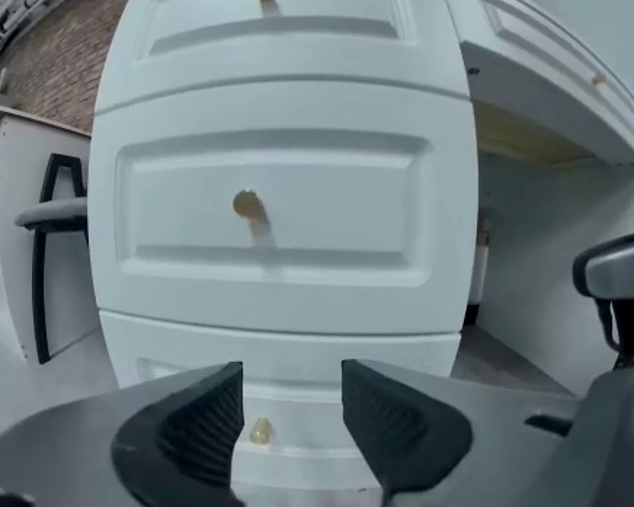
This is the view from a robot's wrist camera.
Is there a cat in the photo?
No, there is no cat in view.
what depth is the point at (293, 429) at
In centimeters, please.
Approximately 20.0 cm.
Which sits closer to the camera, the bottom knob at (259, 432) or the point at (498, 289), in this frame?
That would be the bottom knob at (259, 432).
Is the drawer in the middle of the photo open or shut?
It is shut.
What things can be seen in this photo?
There are white drawers with knobs, a dark-framed chair or stool, a brick wall, and the gripper's two jaws.
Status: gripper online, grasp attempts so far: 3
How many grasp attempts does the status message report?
3 attempts
